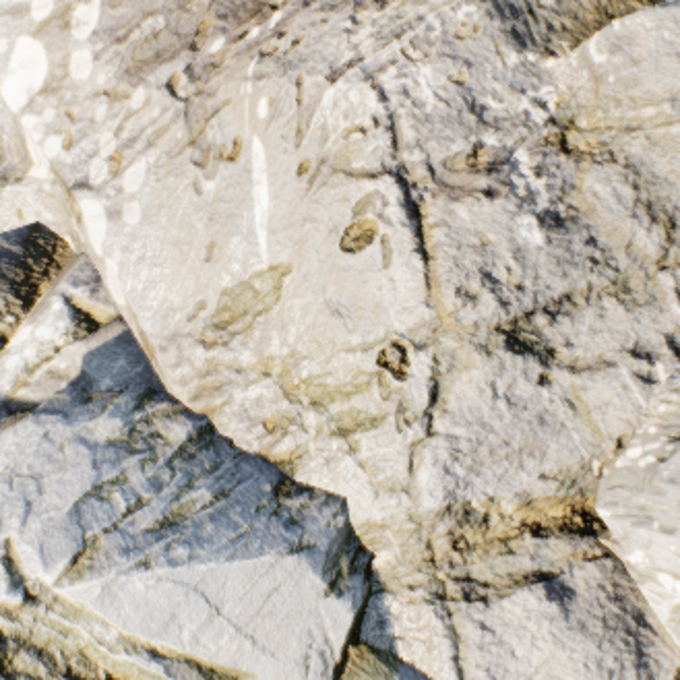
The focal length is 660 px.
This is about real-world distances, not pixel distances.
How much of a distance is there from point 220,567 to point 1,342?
14.5ft

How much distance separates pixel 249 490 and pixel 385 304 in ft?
8.68

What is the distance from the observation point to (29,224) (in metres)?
8.94

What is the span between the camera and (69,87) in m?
8.63

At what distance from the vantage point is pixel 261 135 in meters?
8.03

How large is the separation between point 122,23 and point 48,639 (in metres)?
7.64

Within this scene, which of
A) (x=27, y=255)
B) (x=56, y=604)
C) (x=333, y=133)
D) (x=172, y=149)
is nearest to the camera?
(x=56, y=604)

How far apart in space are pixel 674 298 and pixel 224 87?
6014 millimetres

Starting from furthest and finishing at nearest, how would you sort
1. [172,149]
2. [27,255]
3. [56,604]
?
[27,255], [172,149], [56,604]

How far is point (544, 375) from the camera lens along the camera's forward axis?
7.92 m

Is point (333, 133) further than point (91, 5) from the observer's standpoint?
No

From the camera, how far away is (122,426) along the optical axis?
7861 mm

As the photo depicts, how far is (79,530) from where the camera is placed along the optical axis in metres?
6.90

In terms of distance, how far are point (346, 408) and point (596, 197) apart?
3879 mm

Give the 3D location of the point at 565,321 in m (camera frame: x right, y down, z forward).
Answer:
(2.55, -0.24, 7.98)

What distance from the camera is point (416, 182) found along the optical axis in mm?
7759

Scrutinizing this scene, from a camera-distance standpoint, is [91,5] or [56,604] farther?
[91,5]

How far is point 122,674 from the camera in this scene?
272 inches

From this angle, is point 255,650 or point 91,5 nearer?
point 255,650

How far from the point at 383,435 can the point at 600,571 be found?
9.37ft

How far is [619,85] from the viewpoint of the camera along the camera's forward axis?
805 centimetres

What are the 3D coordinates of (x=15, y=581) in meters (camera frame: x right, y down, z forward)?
(-3.32, 2.45, 6.54)

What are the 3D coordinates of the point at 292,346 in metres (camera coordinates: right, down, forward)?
(-0.61, 0.06, 7.92)
